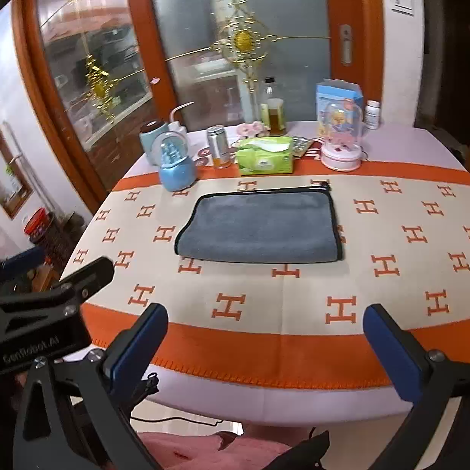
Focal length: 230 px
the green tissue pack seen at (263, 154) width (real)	13.4 cm
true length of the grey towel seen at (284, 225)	29.4 cm
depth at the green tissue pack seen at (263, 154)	52.4 cm
